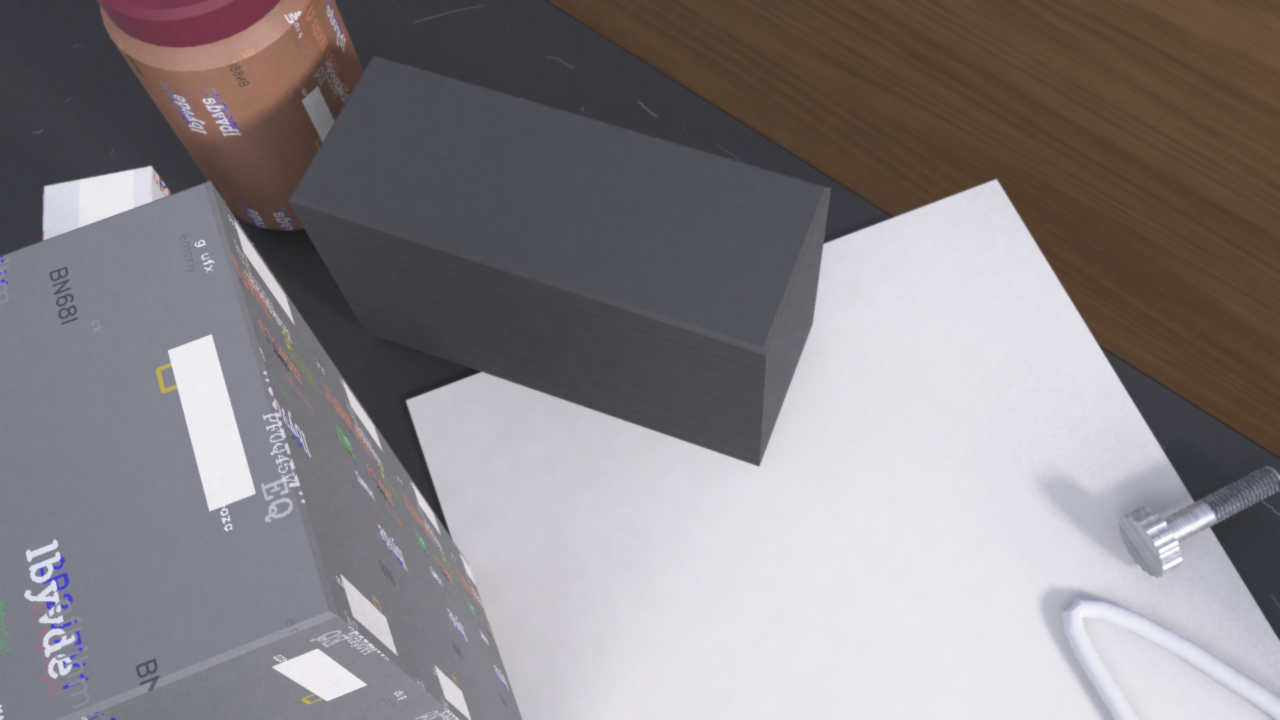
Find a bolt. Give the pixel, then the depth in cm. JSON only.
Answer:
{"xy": [1189, 521], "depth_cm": 35.4}

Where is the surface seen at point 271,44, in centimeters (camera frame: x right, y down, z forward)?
(-10.2, -8.7, 35.1)

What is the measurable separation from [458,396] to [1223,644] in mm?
233

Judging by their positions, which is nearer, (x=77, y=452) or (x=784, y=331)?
(x=77, y=452)

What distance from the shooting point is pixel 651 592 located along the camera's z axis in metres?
0.369

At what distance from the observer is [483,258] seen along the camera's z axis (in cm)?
32.6

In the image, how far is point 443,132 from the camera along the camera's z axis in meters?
0.343

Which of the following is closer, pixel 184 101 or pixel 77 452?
pixel 77 452

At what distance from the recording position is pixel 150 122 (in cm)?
45.5

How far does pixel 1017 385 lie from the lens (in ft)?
1.275

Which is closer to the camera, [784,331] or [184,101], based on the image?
[784,331]

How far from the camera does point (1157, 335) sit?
980 millimetres

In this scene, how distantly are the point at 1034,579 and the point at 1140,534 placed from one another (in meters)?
0.032

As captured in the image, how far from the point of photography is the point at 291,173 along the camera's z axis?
1.303 feet

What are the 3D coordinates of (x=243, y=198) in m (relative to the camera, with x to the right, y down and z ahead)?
(-0.128, -0.052, 0.410)

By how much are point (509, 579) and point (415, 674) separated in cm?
17.2

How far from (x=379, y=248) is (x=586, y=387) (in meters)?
0.075

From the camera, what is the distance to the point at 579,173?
33.4 cm
